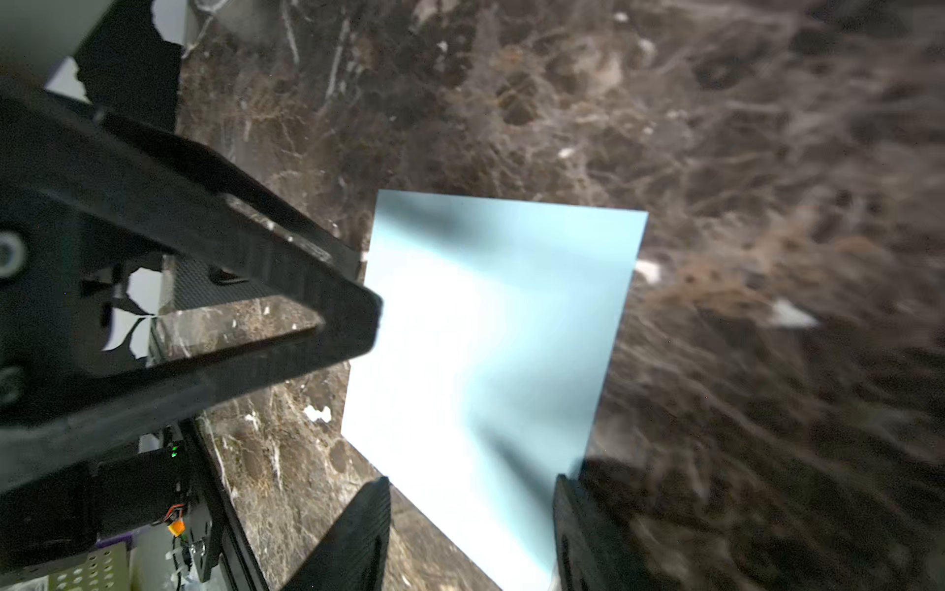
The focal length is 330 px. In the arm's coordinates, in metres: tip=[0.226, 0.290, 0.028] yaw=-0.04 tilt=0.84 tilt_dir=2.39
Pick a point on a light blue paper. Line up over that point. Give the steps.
Light blue paper: pixel (500, 281)
Where the gripper would land: (508, 469)
Gap right in the image ~ -0.002 m
Gap up in the image ~ 0.058 m
Image right, in the arm's axes = (cos(yaw), sin(yaw)) = (cos(-0.04), sin(-0.04)) = (0.999, -0.040)
Image up, in the arm's axes = (-sin(yaw), cos(yaw)) = (0.040, 0.999)
Move = gap right * image right + gap up * image up = -0.002 * (0.999, -0.040) + 0.058 * (0.040, 0.999) = (0.000, 0.058) m
Target = tip + move = (0.226, 0.290) + (0.000, 0.058) = (0.226, 0.348) m
Length of the move = sqrt(0.000**2 + 0.058**2) = 0.058 m
Lined up before the move (within 0.02 m)? 0.058 >= 0.02, so no
